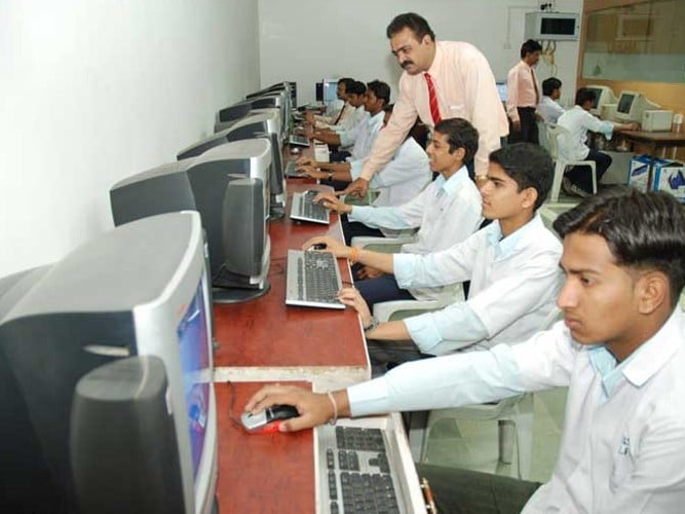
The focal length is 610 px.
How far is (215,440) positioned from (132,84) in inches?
52.8

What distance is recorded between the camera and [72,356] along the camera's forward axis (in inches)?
21.3

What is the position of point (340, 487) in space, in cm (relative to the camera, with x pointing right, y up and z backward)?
(0, -39, -102)

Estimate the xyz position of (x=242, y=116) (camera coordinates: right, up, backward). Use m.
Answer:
(-0.55, 0.77, -3.34)

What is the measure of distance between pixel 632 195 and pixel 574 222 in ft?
0.33

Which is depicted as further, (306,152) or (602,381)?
(306,152)

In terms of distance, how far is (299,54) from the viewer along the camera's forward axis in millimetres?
8206

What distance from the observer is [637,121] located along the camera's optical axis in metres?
6.87

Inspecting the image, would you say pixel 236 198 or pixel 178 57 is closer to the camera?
pixel 236 198

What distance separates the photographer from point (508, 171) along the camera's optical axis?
191 centimetres

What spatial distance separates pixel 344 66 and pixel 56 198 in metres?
7.39

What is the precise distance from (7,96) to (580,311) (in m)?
1.09

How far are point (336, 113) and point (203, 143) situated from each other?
5.70 m

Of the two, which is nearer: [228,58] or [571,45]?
[228,58]

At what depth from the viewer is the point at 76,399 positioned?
1.60 feet

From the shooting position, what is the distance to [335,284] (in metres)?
1.81

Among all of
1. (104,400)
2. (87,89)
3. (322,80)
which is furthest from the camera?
(322,80)

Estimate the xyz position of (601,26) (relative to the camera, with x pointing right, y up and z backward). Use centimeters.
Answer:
(367, 327, -872)

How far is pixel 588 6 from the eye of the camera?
8.59 m

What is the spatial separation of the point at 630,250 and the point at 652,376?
206mm

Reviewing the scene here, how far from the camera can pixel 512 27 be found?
8219mm

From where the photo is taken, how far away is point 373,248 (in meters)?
3.69

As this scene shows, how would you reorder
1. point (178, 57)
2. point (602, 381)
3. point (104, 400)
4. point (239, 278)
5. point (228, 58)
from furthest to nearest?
point (228, 58), point (178, 57), point (239, 278), point (602, 381), point (104, 400)
